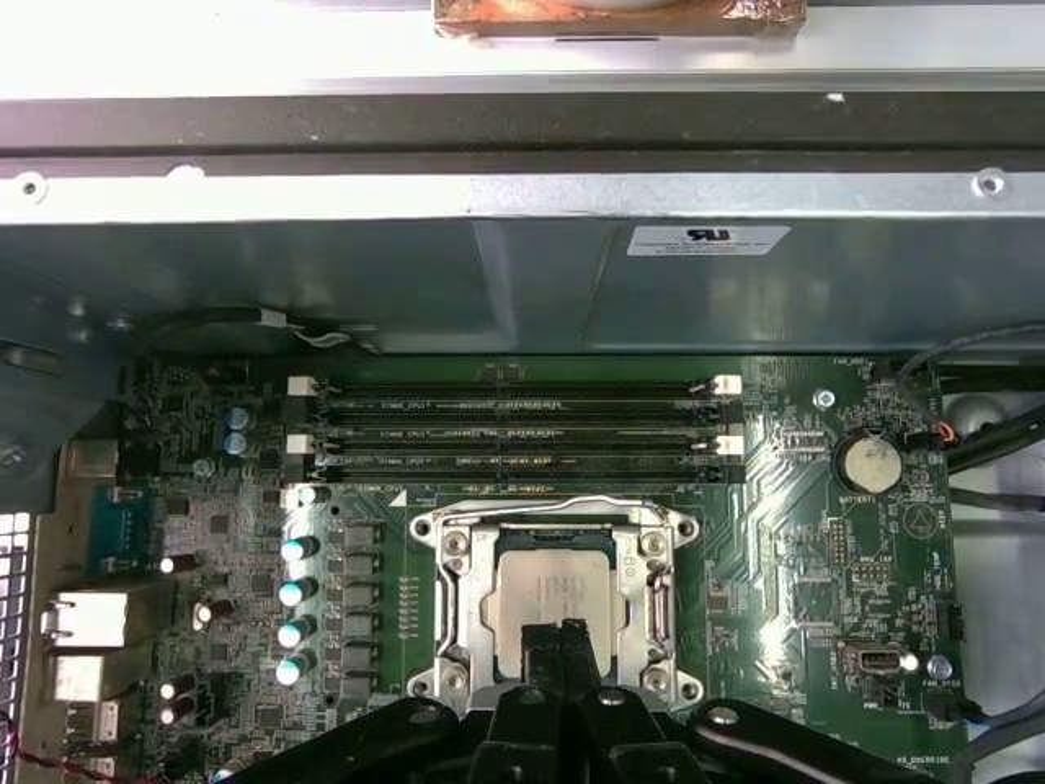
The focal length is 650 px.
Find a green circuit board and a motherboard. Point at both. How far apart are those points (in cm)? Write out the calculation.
Green circuit board: pixel (804, 567), depth: about 22.9 cm
Motherboard: pixel (296, 494), depth: about 23.2 cm
Difference across the image: about 18.3 cm
Depth difference = 23.2 - 22.9 = 0.3 cm
Straight-line distance = sqrt(difference across the image^2 + depth difference^2) = sqrt(18.3^2 + 0.3^2) = 18.3 cm
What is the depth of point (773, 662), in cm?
22.6
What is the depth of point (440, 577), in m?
0.226
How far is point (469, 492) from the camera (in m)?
0.234
